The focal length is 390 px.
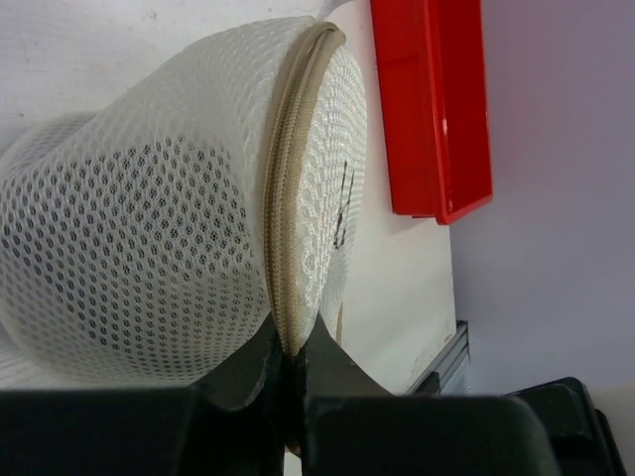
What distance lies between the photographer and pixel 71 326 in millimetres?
151

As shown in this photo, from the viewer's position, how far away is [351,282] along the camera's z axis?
0.456m

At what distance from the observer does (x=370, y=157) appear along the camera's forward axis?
19.48 inches

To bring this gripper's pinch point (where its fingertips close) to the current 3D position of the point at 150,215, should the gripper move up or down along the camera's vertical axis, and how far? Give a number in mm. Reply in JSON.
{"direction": "up", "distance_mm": 33}

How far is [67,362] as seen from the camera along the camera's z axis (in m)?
0.161

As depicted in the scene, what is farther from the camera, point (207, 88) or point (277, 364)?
point (207, 88)

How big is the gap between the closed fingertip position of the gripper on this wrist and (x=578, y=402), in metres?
0.120

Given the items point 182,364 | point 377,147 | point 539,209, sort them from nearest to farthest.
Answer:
point 182,364 < point 377,147 < point 539,209

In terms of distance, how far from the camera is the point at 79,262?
13.8cm

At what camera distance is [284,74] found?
0.340 feet

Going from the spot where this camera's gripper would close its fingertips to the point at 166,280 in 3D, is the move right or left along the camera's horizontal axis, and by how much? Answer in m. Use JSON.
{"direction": "left", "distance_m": 0.048}

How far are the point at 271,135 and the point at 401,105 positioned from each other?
0.443 m

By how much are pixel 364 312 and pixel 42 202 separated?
1.285 ft

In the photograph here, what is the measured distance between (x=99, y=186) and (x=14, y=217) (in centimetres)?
3.6

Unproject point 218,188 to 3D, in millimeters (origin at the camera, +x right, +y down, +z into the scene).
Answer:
(-34, -17, 124)

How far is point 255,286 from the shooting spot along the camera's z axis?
13.6 cm

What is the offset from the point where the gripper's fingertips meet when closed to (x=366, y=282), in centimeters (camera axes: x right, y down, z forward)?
(6.2, 2.7, 33.8)

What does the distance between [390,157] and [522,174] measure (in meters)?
0.330

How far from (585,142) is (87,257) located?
756 millimetres

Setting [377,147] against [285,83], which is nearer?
[285,83]

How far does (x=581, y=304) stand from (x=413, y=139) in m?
0.474

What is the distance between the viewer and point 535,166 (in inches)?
27.41

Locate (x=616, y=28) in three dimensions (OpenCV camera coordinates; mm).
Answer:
(459, -334, 601)

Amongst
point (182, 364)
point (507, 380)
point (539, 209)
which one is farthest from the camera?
point (507, 380)

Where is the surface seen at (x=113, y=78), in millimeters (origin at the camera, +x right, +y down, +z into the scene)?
(-129, -100, 235)

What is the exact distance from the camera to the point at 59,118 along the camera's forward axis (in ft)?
0.681

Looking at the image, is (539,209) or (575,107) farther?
(539,209)
